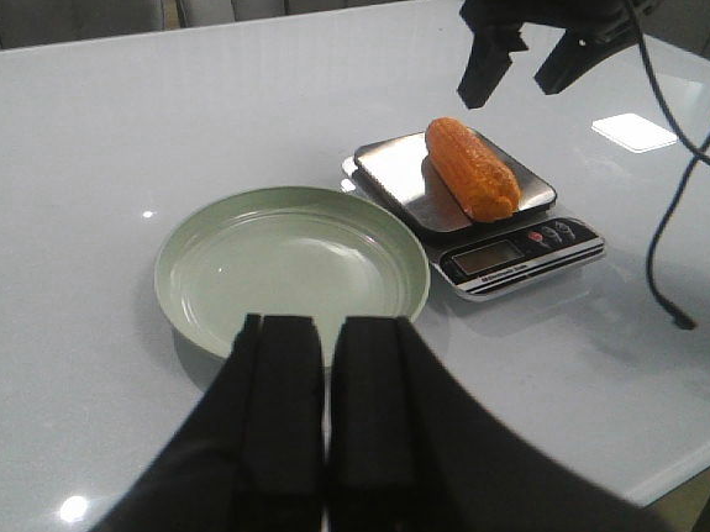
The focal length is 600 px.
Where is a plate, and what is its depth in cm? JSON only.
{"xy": [324, 256], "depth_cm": 47.8}
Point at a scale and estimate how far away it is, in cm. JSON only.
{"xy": [485, 259], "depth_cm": 46.1}
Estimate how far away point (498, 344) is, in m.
0.42
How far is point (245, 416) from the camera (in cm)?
8.3
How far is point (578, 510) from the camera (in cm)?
6.3
